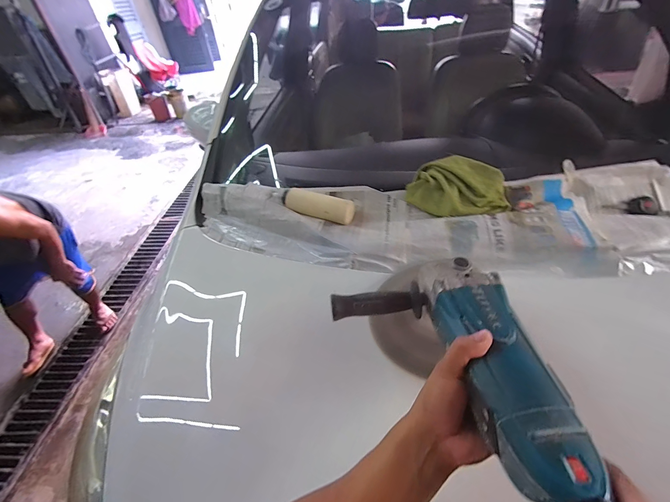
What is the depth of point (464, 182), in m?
0.591
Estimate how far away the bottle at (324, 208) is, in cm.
66.9
